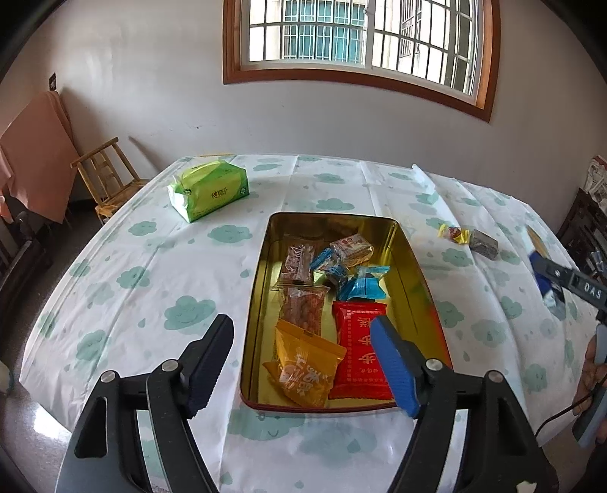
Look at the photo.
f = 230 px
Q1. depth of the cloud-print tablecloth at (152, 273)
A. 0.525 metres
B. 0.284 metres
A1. B

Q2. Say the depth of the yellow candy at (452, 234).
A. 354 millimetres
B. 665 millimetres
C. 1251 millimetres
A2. A

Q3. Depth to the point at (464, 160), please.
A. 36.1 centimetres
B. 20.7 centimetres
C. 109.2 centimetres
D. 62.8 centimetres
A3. C

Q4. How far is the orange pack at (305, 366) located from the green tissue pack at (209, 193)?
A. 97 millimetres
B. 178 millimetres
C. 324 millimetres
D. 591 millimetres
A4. C

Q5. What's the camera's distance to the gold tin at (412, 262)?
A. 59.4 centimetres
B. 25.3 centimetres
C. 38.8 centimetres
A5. B

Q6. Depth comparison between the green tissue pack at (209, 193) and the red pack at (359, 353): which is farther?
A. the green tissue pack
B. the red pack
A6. A

